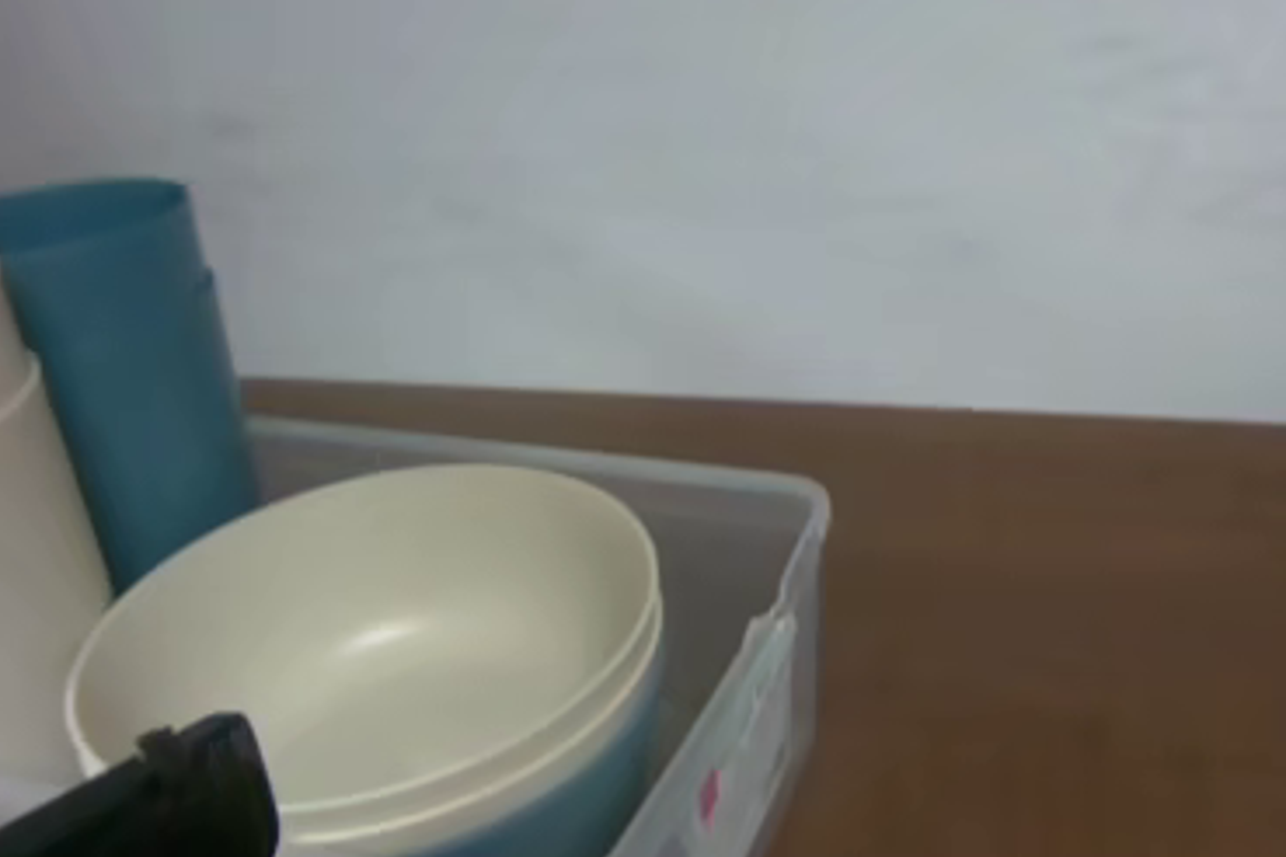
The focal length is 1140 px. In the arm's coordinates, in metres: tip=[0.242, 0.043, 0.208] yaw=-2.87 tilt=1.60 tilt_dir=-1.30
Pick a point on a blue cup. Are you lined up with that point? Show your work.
Blue cup: pixel (95, 242)
Where the gripper would land if lowered straight down: below the picture
Gap right in the picture ≈ -0.226 m
Gap up in the picture ≈ 0.259 m
Picture right, in the arm's axes = (cos(yaw), sin(yaw)) = (cos(-2.87), sin(-2.87)) = (-0.963, -0.268)
Picture up, in the arm's axes = (-sin(yaw), cos(yaw)) = (0.268, -0.963)
Move = gap right * picture right + gap up * picture up = -0.226 * (-0.963, -0.268) + 0.259 * (0.268, -0.963) = (0.287, -0.189) m
Target = tip + move = (0.242, 0.043) + (0.287, -0.189) = (0.529, -0.146) m
Length of the move = sqrt(0.287^2 + (-0.189)^2) = 0.344 m
Lined up (within 0.02 m)? 0.344 >= 0.02, so no
